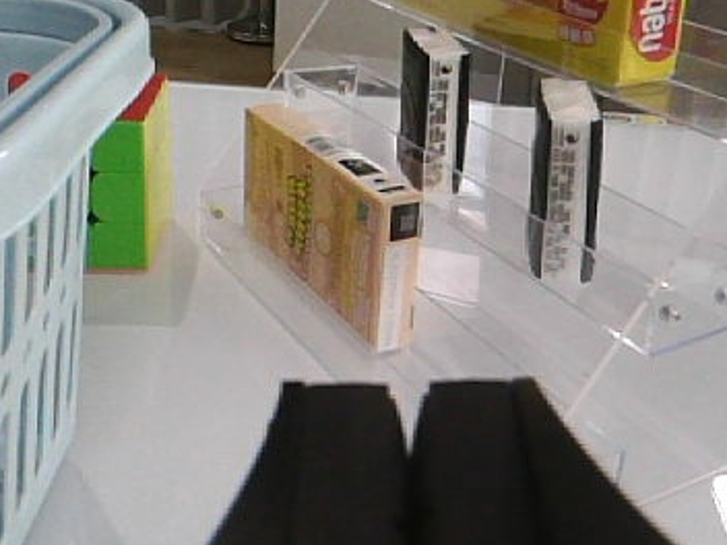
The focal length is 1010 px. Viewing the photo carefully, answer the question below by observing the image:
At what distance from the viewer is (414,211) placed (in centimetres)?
48.1

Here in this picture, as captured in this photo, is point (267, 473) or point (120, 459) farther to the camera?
point (120, 459)

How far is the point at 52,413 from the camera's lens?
384mm

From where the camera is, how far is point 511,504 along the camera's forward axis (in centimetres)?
9.5

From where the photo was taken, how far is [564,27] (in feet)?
1.547

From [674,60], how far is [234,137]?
1.344ft

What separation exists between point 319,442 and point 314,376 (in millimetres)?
396

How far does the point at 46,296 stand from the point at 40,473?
7.6cm

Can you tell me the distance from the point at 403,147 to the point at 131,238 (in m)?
0.165

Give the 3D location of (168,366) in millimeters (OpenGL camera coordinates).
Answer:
(-94, -45, -500)

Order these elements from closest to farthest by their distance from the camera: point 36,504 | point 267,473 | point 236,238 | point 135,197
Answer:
point 267,473
point 36,504
point 135,197
point 236,238

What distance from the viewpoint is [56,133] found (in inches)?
10.17

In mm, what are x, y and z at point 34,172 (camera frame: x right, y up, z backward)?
(-78, 24, -243)

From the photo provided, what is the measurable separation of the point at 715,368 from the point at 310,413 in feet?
1.508

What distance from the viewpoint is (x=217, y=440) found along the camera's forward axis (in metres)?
0.449

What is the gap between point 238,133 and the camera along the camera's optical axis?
2.627ft

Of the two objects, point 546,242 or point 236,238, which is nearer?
point 546,242

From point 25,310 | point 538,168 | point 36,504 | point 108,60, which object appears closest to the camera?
point 108,60

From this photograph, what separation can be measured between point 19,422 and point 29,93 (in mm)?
118

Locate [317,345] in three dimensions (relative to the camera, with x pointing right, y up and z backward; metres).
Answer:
(-0.023, -0.037, -0.521)

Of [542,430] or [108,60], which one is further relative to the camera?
[108,60]

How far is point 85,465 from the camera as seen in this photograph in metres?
0.430

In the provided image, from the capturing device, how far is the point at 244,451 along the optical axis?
1.458ft
